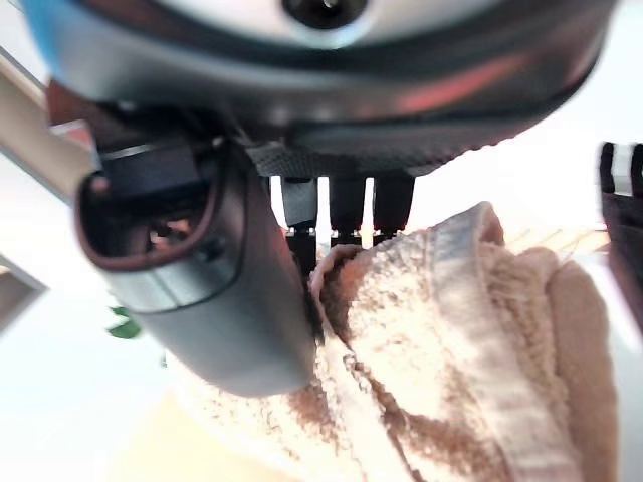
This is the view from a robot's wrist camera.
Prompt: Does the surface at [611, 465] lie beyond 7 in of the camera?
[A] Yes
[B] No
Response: B

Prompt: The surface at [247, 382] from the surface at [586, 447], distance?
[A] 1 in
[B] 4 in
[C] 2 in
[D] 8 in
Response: B

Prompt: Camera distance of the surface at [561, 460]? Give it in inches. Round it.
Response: 3 in

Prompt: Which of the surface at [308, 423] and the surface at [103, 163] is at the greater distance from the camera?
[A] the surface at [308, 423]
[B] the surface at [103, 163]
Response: A

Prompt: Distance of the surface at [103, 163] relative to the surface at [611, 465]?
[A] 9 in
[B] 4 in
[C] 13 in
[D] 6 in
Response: D

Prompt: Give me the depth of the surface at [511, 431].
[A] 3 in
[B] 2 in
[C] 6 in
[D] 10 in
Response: A

